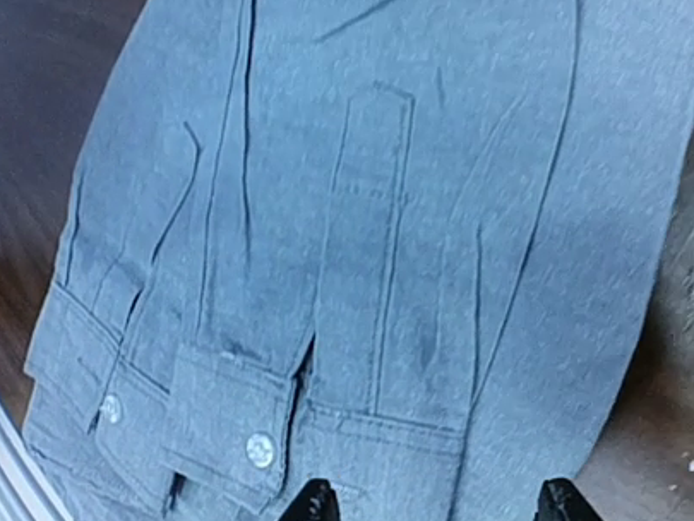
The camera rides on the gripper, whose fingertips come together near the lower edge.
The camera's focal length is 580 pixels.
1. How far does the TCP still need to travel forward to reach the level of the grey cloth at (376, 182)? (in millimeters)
106 mm.
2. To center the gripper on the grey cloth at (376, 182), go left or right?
Easy: left.
